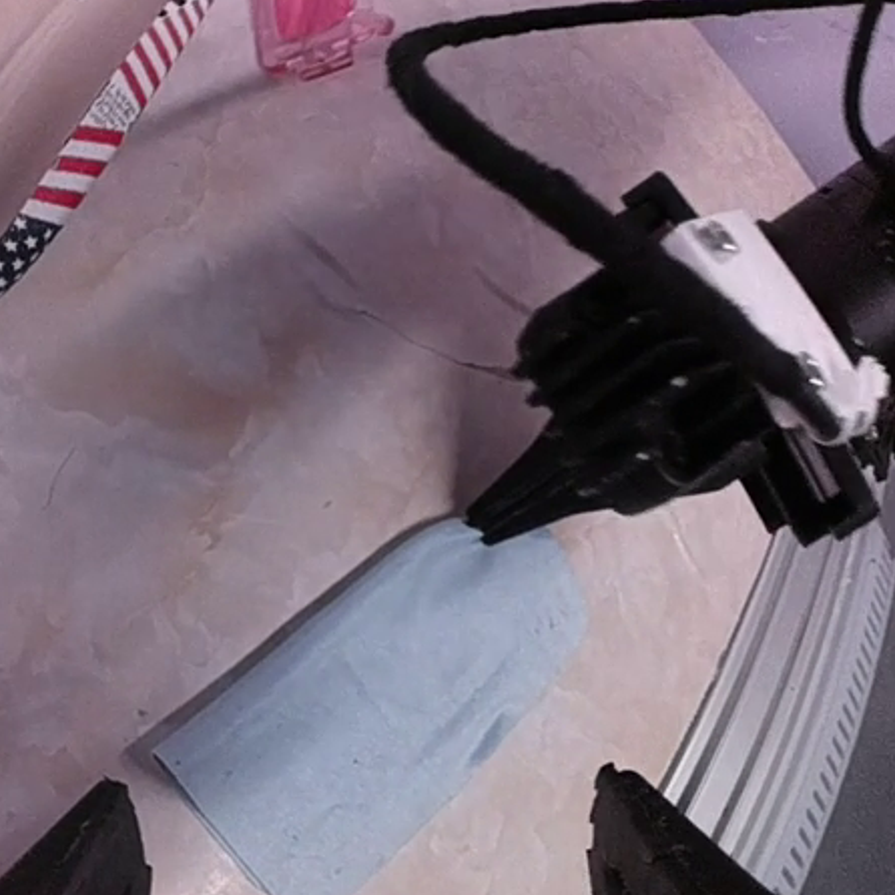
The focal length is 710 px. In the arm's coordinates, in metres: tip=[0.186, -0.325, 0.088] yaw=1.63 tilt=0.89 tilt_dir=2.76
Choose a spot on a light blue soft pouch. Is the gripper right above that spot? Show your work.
Light blue soft pouch: pixel (378, 725)
Spot straight below the gripper: (215, 767)
Offset right in the picture ≈ 0.046 m
Offset up in the picture ≈ 0.010 m
Picture right, in the arm's axes = (cos(yaw), sin(yaw)) = (cos(1.63), sin(1.63)) = (-0.059, 0.998)
Picture up, in the arm's axes = (-sin(yaw), cos(yaw)) = (-0.998, -0.059)
Move = offset right * picture right + offset up * picture up = 0.046 * (-0.059, 0.998) + 0.010 * (-0.998, -0.059) = (-0.013, 0.045) m
Goal = tip + move = (0.186, -0.325) + (-0.013, 0.045) = (0.173, -0.280) m
Length of the move = sqrt((-0.013)^2 + 0.045^2) = 0.047 m
Lined up (within 0.02 m)? 0.047 >= 0.02, so no
